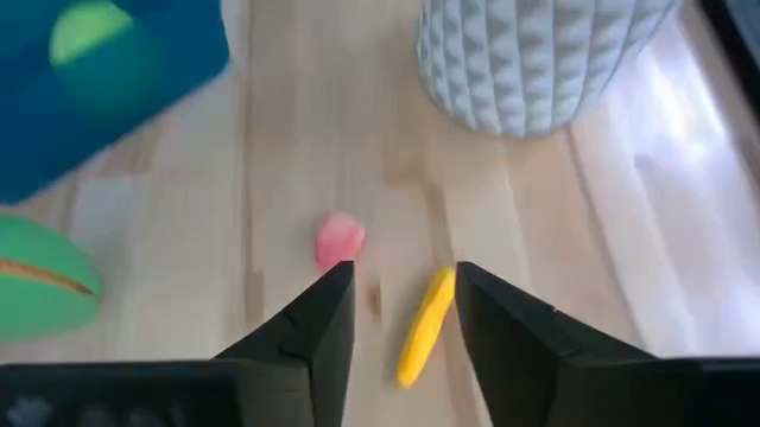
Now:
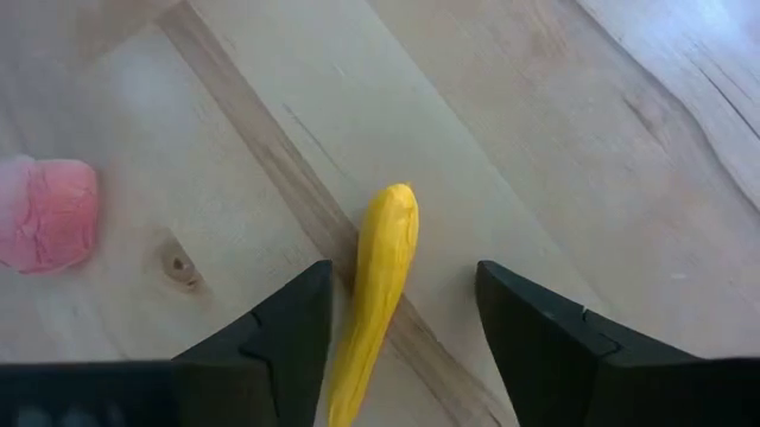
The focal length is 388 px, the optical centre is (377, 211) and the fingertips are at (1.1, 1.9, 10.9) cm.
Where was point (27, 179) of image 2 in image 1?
[350, 229]
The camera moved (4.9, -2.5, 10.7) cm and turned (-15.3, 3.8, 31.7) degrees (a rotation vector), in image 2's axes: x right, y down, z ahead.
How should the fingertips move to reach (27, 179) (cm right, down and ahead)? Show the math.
In image 1: (350, 229)
Lens distortion: small
Corrected for the turn = (350, 229) rotated by (15.3, -3.8, -31.7) degrees = (310, 148)
Shift in x = 310 - 27 = 283 px
Pixels from centre = 310 - 377 = -67 px
Depth = (focal length * move right - pixels from centre * move ahead) / shift = (388 * 4.9 - (-67) * 10.7) / 283 = (1901.2 - (-716.9)) / 283 = 2618.1 / 283 = 9.3 cm
Right of the camera: about -8.5 cm
Down from the camera: about -0.8 cm
From the fingertips = (right, down, depth) - fingertips = (-8.5, -0.8, 9.3) - (1.1, 1.9, 10.9) = (-9.6, -2.7, -1.6) cm
Would closing now pinch that exact spot? no
